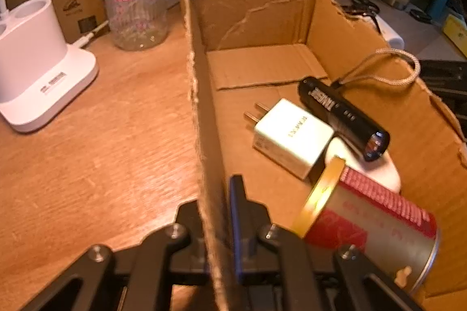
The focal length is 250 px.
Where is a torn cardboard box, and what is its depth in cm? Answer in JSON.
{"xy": [257, 38], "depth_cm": 23.0}
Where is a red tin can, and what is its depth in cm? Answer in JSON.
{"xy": [348, 207], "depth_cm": 8.4}
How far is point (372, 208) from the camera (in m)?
0.082
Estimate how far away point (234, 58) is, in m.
0.226
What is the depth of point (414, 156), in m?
0.119
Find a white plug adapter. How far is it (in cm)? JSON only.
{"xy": [289, 134], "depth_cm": 14.6}
